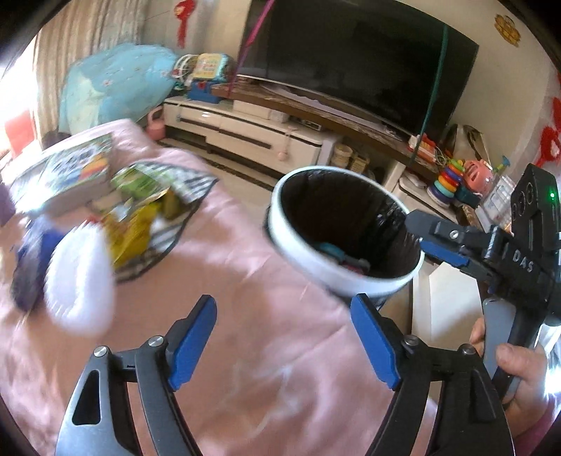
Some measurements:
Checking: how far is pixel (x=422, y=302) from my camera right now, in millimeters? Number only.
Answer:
710
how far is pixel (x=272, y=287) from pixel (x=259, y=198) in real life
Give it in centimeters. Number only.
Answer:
90.6
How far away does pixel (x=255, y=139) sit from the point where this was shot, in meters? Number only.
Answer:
1.045
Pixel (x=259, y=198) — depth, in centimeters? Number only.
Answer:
104.9
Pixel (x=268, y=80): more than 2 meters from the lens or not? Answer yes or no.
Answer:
no
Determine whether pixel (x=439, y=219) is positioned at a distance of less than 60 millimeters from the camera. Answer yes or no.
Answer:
no
